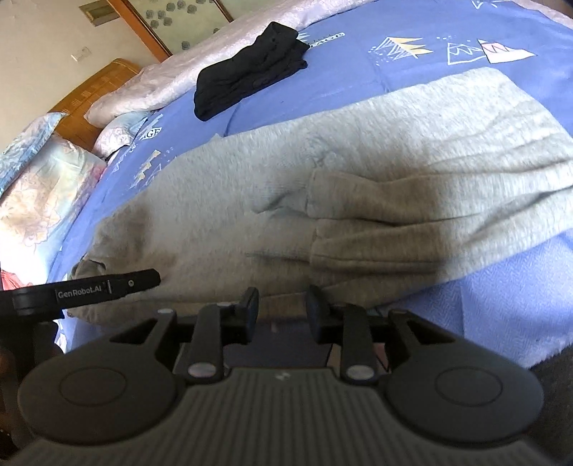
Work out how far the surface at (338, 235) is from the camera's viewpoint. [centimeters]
Roughly 18.2 cm
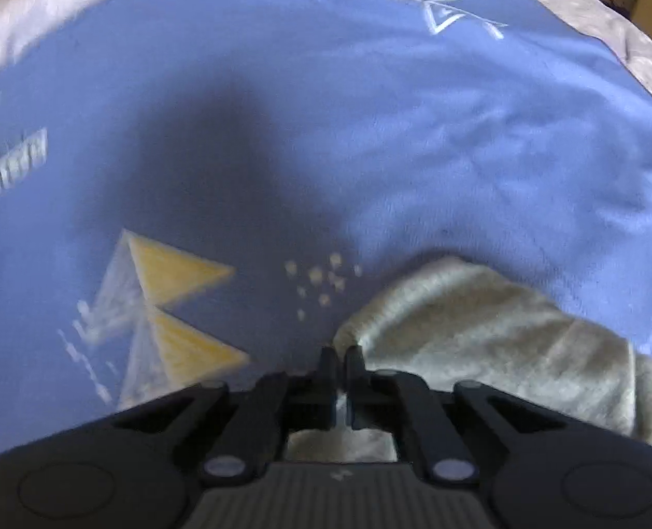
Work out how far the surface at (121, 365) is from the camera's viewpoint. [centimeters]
Roughly 17.3 cm
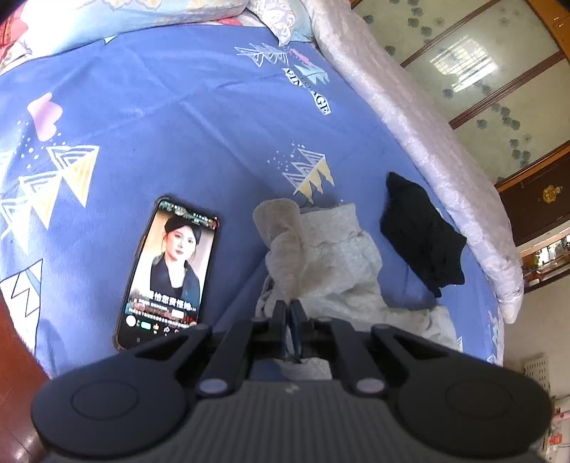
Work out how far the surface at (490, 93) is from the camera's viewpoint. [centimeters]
Roughly 141.7 cm
